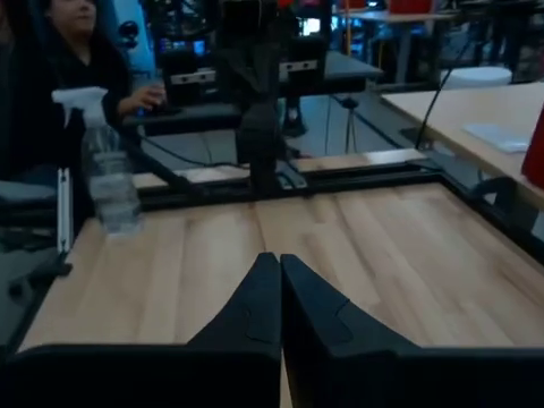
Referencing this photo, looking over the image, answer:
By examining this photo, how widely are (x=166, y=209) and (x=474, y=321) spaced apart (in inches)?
21.47

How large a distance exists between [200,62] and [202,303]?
312mm

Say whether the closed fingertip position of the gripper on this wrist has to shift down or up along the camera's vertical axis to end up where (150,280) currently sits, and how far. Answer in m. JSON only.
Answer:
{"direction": "down", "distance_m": 0.097}

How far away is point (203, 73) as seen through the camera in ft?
1.318

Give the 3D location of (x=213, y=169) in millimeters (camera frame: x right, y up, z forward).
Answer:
(-141, 83, 874)

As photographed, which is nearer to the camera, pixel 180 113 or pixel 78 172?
pixel 78 172

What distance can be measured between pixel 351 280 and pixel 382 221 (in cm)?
17.3

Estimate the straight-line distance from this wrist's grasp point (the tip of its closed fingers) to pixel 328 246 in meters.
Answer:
0.512

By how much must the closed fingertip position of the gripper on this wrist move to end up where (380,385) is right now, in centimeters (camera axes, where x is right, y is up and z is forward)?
(1.1, -0.2, -6.5)

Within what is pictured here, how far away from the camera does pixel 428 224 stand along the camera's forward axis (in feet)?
2.154

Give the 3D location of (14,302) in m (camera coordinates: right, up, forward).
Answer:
(-1.202, -0.457, 1.605)

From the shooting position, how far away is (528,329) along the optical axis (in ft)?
1.513

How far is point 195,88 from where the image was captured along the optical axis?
41.0 cm

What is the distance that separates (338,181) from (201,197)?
285 mm

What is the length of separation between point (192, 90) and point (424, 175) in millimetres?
568

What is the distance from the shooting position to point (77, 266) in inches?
22.60

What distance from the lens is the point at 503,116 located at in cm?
106.4

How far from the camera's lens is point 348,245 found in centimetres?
61.3

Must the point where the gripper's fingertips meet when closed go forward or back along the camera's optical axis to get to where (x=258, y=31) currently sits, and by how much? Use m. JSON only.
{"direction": "forward", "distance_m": 0.305}

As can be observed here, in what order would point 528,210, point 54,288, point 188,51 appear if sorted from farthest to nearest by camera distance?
point 528,210 → point 54,288 → point 188,51

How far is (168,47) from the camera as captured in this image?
0.391m

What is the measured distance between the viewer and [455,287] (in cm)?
52.4

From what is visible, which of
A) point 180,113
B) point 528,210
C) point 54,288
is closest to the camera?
point 54,288

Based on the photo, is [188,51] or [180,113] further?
[180,113]

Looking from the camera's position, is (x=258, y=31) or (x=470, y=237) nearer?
(x=258, y=31)

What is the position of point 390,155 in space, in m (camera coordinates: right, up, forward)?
(0.283, 0.116, 0.911)

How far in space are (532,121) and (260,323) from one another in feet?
3.920
